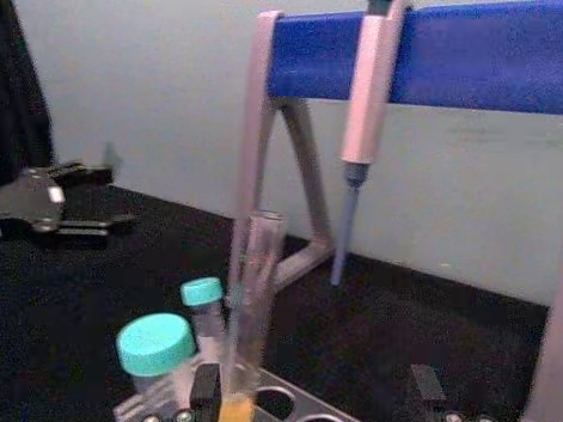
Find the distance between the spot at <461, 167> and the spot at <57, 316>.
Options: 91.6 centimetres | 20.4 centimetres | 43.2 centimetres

43.2 centimetres

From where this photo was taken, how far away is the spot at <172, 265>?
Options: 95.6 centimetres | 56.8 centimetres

56.8 centimetres

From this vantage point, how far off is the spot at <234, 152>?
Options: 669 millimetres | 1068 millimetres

669 millimetres

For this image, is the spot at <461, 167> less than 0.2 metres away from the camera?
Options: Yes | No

No

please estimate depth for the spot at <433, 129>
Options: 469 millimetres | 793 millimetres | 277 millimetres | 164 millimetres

469 millimetres

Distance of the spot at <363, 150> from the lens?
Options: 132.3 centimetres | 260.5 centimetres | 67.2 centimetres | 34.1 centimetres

34.1 centimetres

